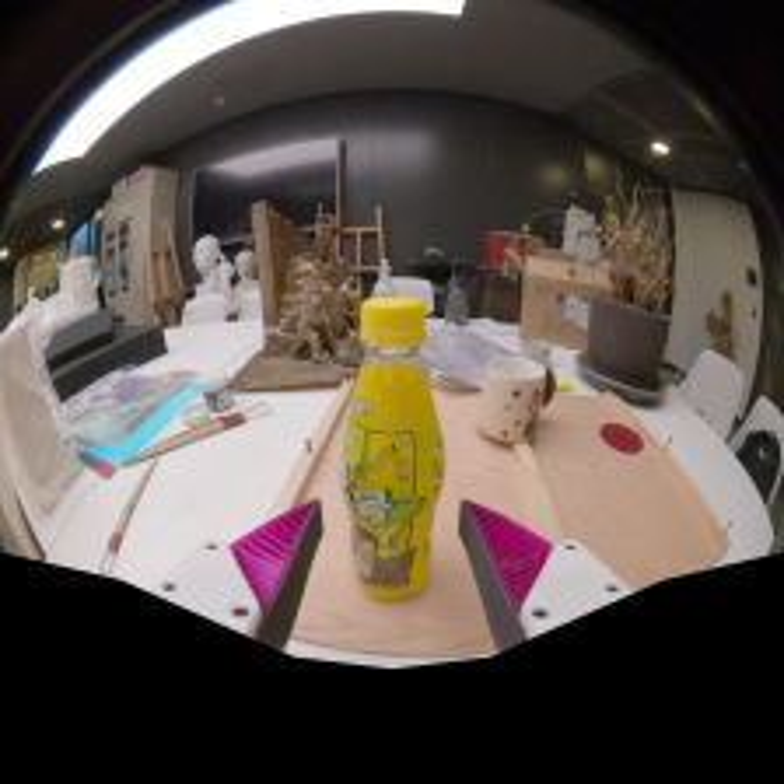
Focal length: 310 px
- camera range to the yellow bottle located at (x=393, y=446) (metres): 0.144
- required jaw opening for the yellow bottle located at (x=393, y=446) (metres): 0.051
